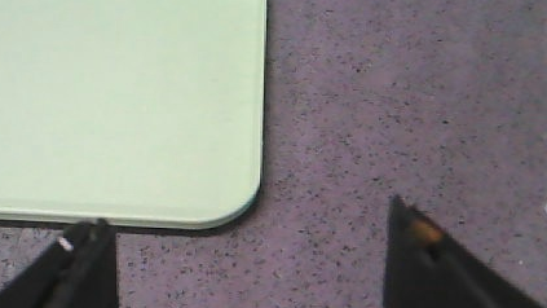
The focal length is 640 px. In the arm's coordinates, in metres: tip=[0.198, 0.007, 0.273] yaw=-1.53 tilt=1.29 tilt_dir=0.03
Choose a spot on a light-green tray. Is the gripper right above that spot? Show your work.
Light-green tray: at (31, 91)
Spot straight below the gripper: below the picture
Offset right in the picture ≈ -0.136 m
Offset up in the picture ≈ 0.254 m
Picture right, in the arm's axes = (cos(yaw), sin(yaw)) = (cos(-1.53), sin(-1.53)) = (0.041, -0.999)
Picture up, in the arm's axes = (-sin(yaw), cos(yaw)) = (0.999, 0.041)
Move = offset right × picture right + offset up × picture up = -0.136 × (0.041, -0.999) + 0.254 × (0.999, 0.041) = (0.248, 0.146) m
Goal = tip + move = (0.198, 0.007) + (0.248, 0.146) = (0.446, 0.153) m
Length of the move = √(0.248² + 0.146²) = 0.288 m
Lined up (within 0.02 m)? 0.288 ≥ 0.02, so no
